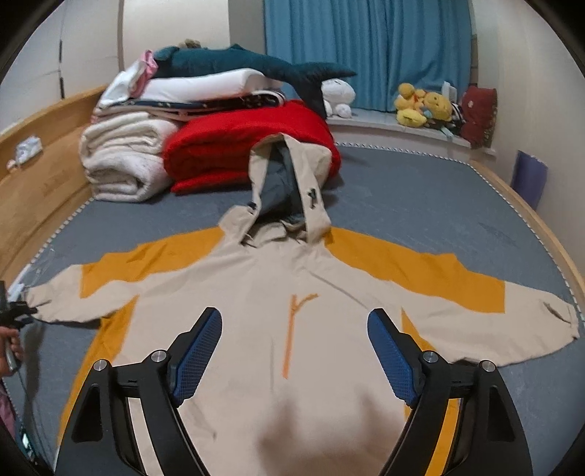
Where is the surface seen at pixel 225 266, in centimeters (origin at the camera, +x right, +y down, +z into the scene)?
(-12.3, 3.2, 39.8)

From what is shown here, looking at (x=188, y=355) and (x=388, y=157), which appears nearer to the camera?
(x=188, y=355)

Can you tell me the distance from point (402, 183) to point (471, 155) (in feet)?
2.146

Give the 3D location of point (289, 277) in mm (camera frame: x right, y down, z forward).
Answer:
(-6, 50, 382)

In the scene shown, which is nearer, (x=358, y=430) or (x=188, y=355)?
(x=188, y=355)

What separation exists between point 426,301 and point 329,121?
0.927 m

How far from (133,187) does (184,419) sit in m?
0.785

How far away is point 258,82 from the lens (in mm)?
581

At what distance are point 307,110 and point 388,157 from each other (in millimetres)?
448

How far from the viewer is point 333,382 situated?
242 mm

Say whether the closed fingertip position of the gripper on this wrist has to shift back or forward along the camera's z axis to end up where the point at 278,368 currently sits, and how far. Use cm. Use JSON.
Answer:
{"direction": "forward", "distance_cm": 13.2}

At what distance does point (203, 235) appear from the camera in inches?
19.01

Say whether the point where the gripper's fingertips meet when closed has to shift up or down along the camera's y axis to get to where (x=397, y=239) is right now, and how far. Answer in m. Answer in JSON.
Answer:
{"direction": "up", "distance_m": 0.057}

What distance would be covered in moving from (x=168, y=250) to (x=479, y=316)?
634mm

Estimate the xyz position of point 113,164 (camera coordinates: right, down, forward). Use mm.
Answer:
(-670, -313, 602)

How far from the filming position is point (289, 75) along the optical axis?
1.907 ft

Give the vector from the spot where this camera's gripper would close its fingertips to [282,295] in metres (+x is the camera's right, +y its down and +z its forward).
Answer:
(-0.017, 0.038, 0.226)

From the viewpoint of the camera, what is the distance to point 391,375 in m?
0.081

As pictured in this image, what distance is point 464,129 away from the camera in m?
0.814

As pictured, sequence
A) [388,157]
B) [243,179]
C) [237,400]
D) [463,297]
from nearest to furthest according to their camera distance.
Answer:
[237,400] < [463,297] < [243,179] < [388,157]

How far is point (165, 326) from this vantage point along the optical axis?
11.96 inches

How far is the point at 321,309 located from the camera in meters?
0.333

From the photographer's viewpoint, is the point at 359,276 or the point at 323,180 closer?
the point at 359,276

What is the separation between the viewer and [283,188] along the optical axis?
46.7cm

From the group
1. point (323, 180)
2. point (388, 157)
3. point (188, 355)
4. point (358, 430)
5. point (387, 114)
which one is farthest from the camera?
point (387, 114)

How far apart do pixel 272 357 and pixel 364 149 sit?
0.985 metres

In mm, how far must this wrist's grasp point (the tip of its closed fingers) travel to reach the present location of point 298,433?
183
